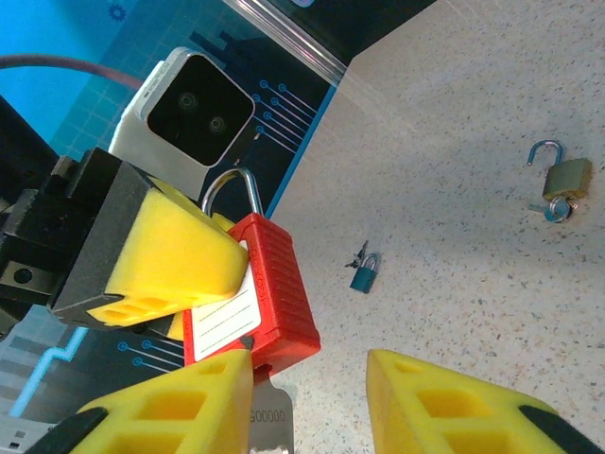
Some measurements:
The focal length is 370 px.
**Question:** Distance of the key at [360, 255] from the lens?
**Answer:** 412 mm

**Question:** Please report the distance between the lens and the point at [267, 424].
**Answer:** 97 mm

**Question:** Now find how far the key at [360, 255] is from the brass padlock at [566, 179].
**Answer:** 214 mm

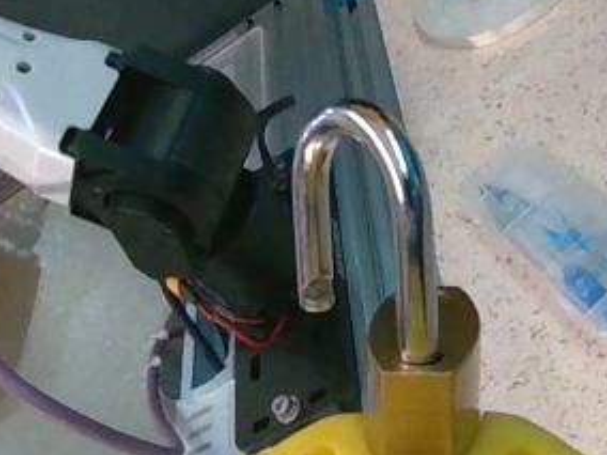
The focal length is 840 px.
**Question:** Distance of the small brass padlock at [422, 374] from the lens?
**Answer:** 77 mm

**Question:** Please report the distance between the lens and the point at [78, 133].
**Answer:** 367 mm

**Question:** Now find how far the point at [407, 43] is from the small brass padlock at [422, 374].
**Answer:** 493 mm

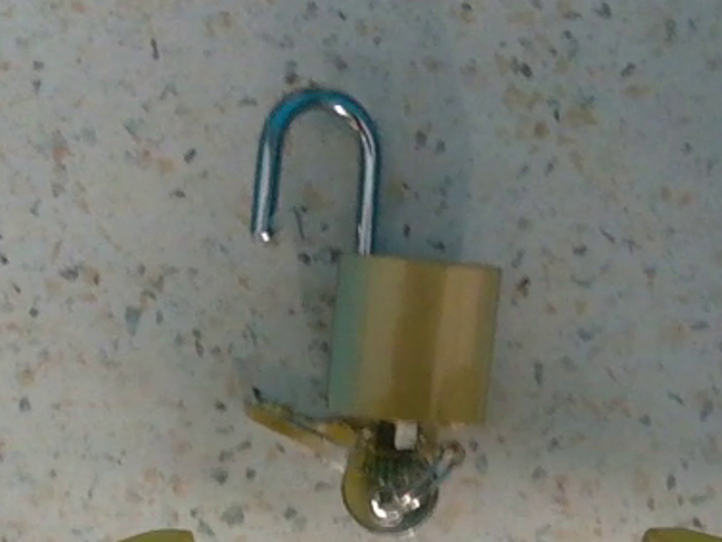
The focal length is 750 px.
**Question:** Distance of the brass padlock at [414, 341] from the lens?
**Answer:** 109 mm

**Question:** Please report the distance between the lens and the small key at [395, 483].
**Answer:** 117 mm

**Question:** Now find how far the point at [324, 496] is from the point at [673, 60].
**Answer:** 90 mm

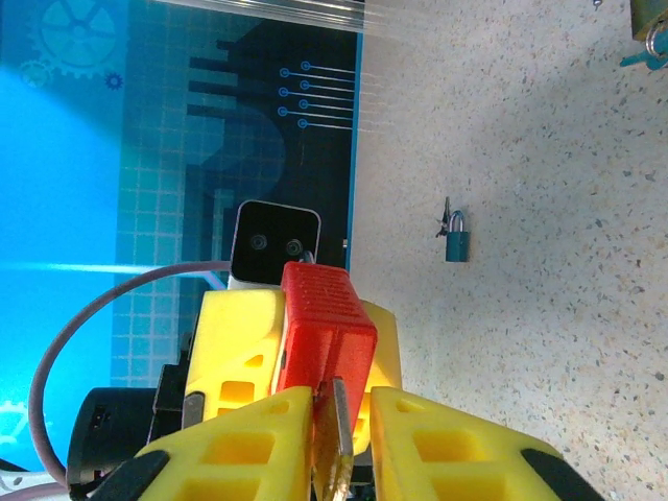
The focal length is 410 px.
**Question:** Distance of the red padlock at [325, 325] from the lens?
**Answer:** 91 mm

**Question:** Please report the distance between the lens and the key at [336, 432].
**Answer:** 82 mm

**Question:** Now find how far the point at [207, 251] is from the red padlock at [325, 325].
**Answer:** 690 mm

